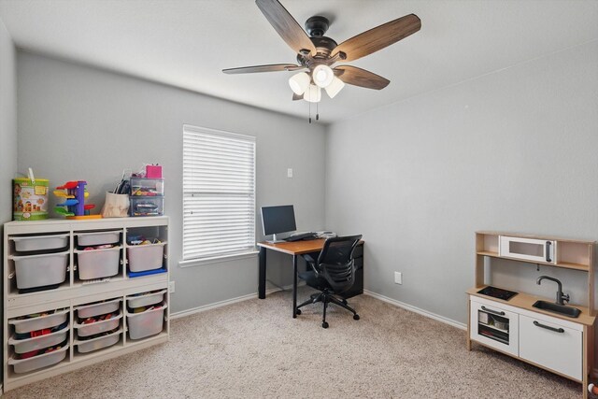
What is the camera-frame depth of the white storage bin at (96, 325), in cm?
221.3
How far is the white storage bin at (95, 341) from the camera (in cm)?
222.7
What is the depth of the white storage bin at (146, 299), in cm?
243.7
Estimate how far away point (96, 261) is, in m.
2.232
